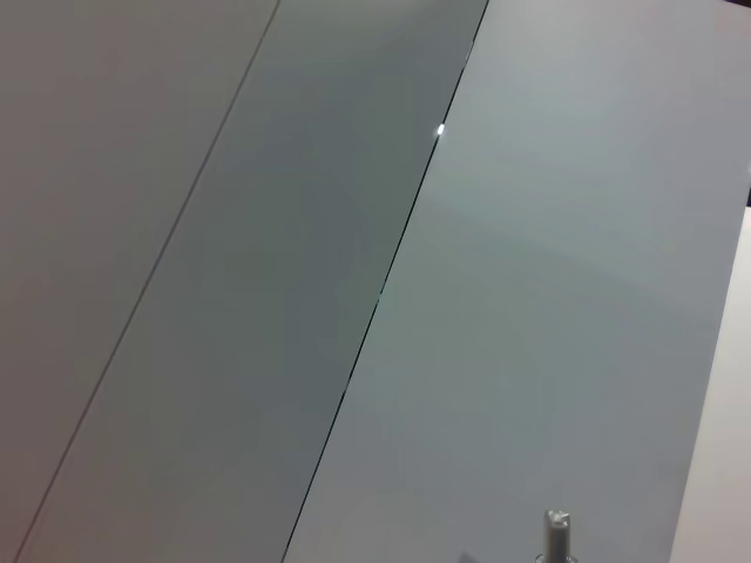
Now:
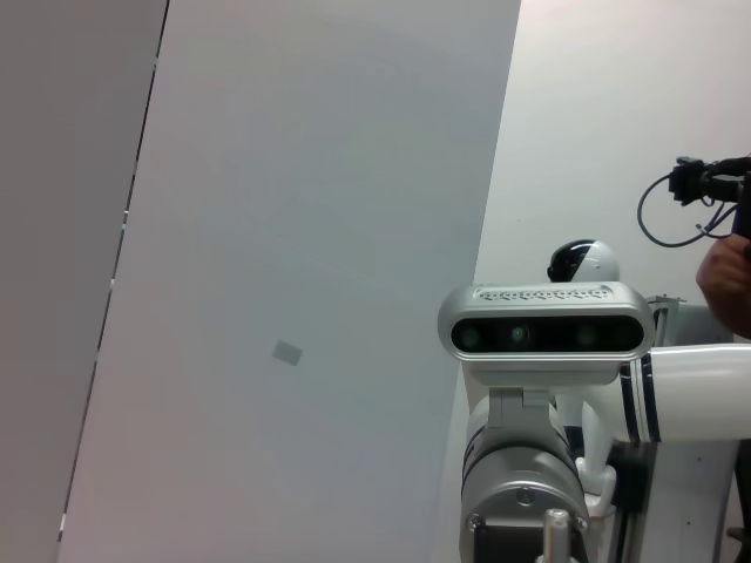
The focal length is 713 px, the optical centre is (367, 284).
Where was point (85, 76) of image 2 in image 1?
[334, 280]
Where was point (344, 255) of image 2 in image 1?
[540, 469]
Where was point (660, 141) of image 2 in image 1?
out of view
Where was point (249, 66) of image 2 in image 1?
[468, 283]
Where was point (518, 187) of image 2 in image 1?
[726, 433]
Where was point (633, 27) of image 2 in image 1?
out of view
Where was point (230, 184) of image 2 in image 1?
[437, 385]
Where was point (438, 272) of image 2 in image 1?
[640, 504]
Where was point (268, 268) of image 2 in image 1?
[462, 470]
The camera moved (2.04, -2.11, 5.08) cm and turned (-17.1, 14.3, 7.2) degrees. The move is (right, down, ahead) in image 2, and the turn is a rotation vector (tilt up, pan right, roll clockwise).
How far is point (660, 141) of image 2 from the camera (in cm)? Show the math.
Match in image 1: out of view, so can't triangulate
Depth ≈ 238.6 cm
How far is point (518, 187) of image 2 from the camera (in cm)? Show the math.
Match in image 1: (726, 433)
Lens distortion: small
With the camera's turn undone = (726, 433) rotated by (17.1, -14.3, -7.2) degrees = (523, 183)
Disparity in x = 523 - 518 = 5 px, too small to triangulate
Depth ≈ 230.1 cm
